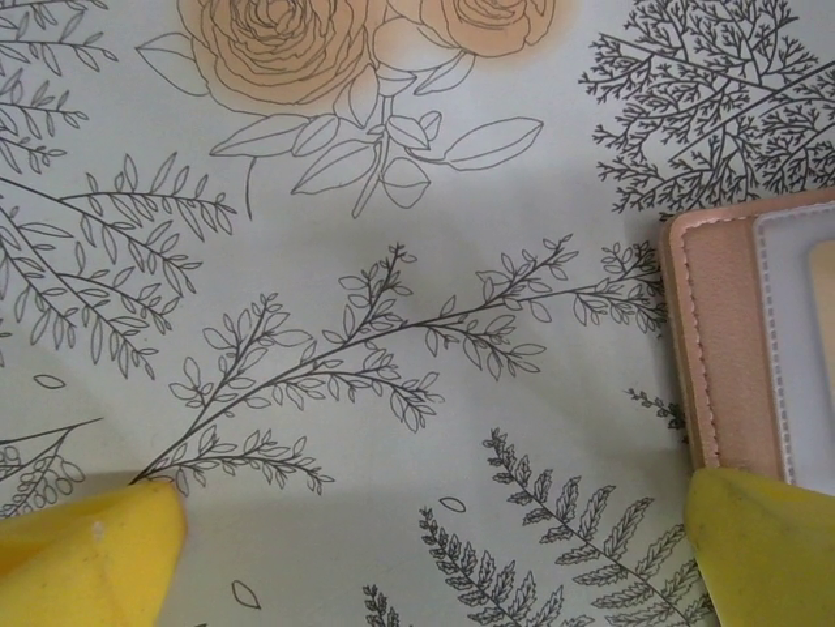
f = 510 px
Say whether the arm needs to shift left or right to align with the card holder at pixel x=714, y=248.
That's right.
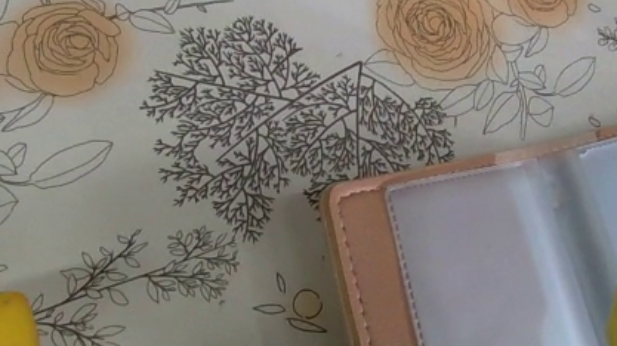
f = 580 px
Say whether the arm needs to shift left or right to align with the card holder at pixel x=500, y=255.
That's right.
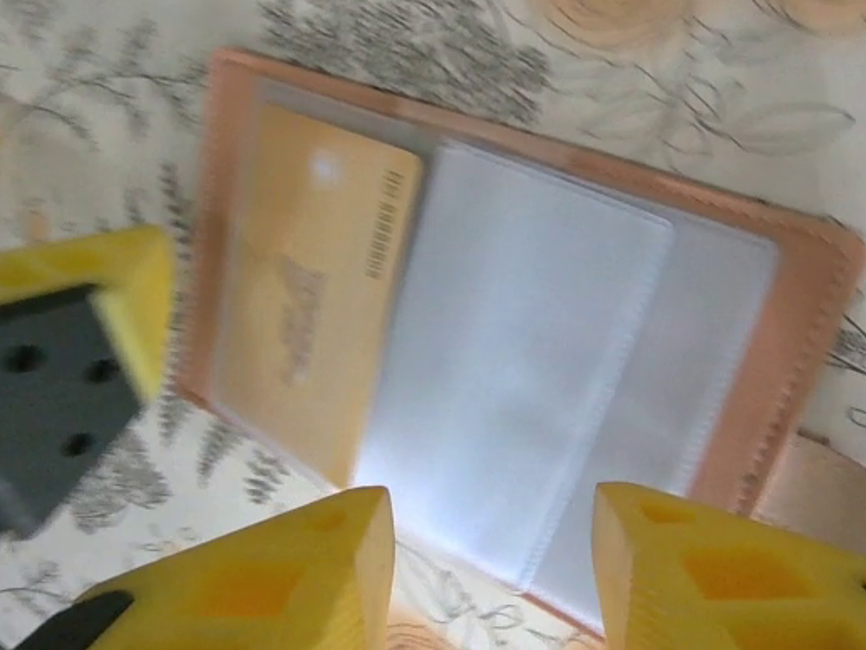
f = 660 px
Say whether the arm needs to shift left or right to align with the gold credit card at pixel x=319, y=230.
That's left.
